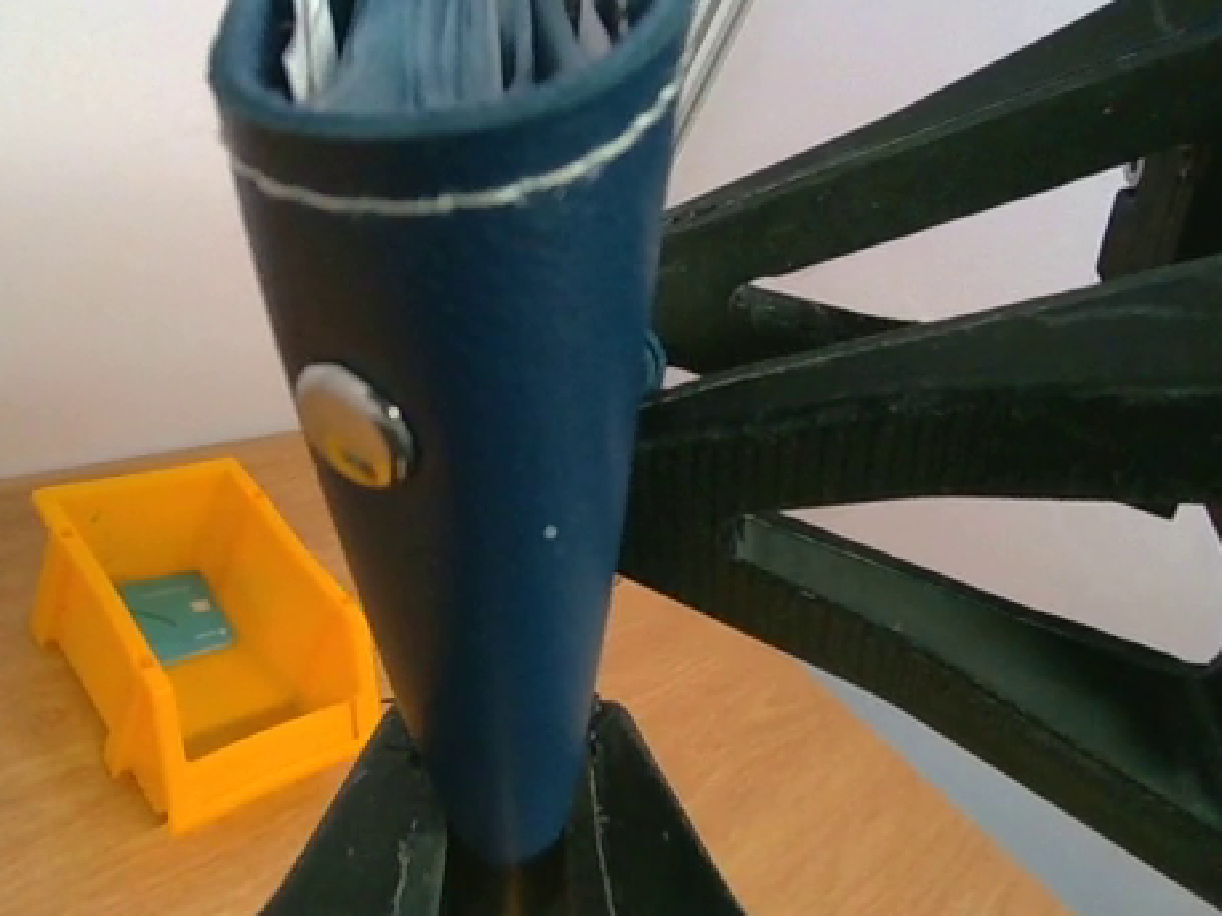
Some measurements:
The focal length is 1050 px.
If you kept only the pixel columns with index below width / 2, would the blue card marked VIP still be visible? Answer in JSON. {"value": "yes"}
Someone sees this photo directly on a screen. Which half, right or left, should they look at to find the blue card marked VIP? Answer in JSON. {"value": "left"}
